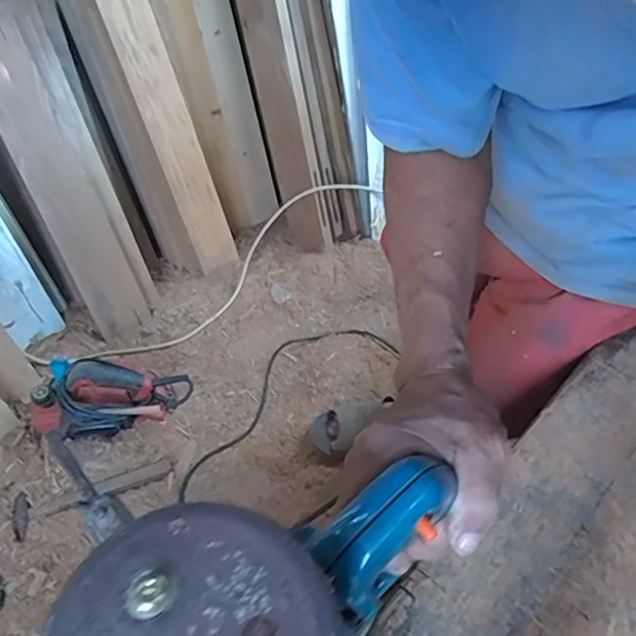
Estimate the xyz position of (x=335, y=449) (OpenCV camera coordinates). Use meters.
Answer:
(0.036, 0.263, 1.161)

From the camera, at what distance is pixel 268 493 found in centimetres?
111.6

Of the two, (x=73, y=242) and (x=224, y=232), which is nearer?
(x=73, y=242)

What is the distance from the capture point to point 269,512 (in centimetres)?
108.9

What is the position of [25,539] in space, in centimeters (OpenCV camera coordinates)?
(-51.4, 38.8, 101.8)

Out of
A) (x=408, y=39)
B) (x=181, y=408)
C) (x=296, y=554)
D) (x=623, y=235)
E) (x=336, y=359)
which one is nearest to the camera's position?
(x=296, y=554)

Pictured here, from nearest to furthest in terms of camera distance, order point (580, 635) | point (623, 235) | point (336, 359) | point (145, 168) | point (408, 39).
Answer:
point (408, 39)
point (580, 635)
point (623, 235)
point (336, 359)
point (145, 168)

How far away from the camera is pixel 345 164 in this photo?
4.791 ft

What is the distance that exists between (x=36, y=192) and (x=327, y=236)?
68.5 centimetres

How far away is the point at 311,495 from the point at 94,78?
1.05 m

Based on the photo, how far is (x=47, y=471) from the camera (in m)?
1.10

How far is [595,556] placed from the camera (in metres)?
0.44

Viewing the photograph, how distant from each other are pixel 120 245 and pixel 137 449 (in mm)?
507

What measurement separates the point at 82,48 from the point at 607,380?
1294mm

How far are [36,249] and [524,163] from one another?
1.18 meters

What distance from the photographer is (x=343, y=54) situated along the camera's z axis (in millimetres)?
1324

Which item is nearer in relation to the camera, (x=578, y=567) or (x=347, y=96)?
(x=578, y=567)

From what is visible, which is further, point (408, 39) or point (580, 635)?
point (580, 635)

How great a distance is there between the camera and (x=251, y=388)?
48.72 inches

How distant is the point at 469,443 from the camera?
33.0 cm

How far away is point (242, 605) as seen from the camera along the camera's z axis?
0.20 m

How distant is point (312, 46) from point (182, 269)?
2.087 ft

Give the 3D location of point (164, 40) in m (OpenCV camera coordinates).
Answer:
(-0.332, -0.600, 1.255)
